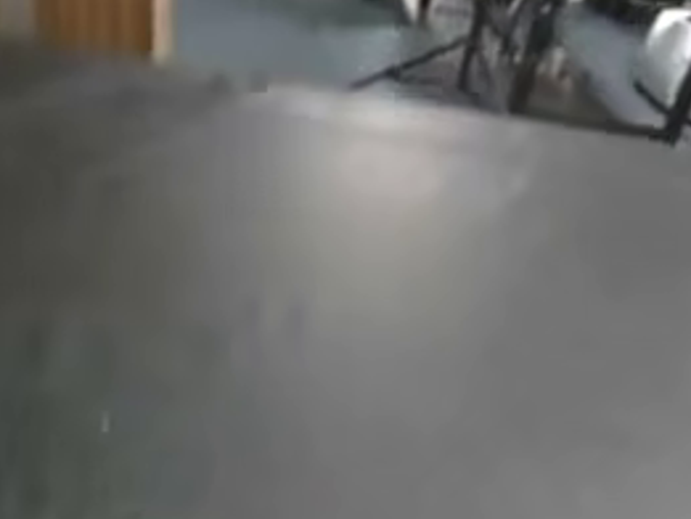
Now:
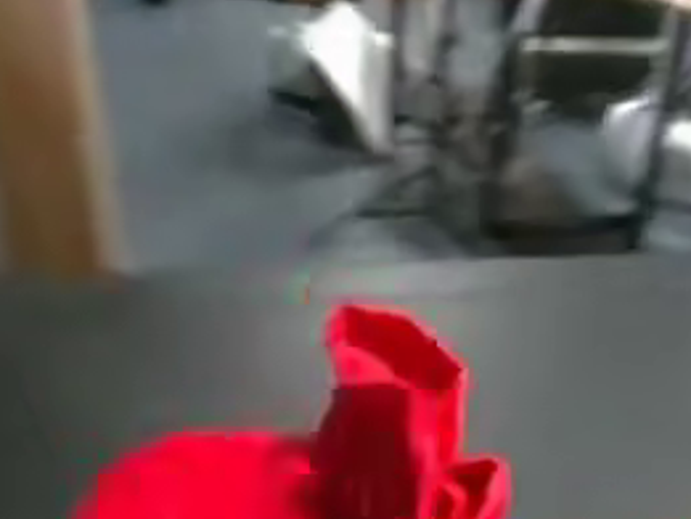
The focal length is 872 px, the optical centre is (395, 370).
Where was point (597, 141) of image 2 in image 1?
[639, 46]
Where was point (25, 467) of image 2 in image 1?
[123, 253]
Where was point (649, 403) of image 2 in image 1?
out of view
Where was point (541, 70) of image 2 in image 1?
out of view
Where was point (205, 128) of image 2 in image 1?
out of view
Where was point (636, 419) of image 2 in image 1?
out of view
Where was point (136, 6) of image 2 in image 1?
out of view
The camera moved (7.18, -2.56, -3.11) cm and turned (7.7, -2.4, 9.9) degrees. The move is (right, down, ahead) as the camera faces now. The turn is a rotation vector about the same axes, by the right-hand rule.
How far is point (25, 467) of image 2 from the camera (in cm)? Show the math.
In image 1: (123, 253)
Lens distortion: small
Without the rotation = (123, 253) rotated by (-7.7, 2.4, -9.9) degrees = (158, 415)
Disparity in x = 158 - 25 = 133 px
Pixels from centre = 158 - 395 = -237 px
Depth = (focal length * move right - pixels from centre * move ahead) / disparity = (872 * 7.18 - (-237) * (-3.11)) / 133 = (6260.96 - 737.07) / 133 = 5523.89 / 133 = 41.5 cm
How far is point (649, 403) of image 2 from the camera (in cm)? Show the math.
In image 1: out of view, so can't triangulate
Depth by eye: about 48.6 cm
